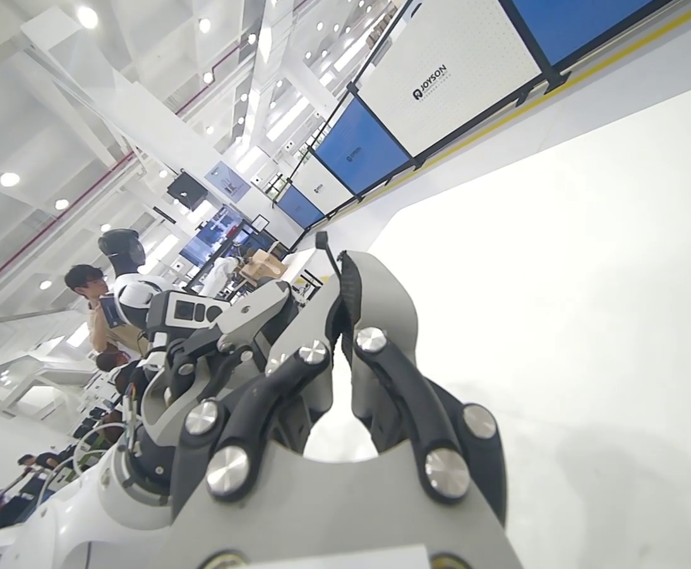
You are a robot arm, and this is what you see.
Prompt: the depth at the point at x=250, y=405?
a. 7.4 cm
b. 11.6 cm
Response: a. 7.4 cm

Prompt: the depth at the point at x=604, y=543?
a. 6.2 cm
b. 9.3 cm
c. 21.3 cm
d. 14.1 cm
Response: d. 14.1 cm

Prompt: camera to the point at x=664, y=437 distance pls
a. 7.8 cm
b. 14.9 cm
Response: b. 14.9 cm

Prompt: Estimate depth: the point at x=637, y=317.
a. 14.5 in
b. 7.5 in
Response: b. 7.5 in

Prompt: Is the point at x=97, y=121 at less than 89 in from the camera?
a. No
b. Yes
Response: a. No

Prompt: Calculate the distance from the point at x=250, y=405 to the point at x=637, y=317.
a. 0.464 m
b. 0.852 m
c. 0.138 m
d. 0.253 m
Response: d. 0.253 m

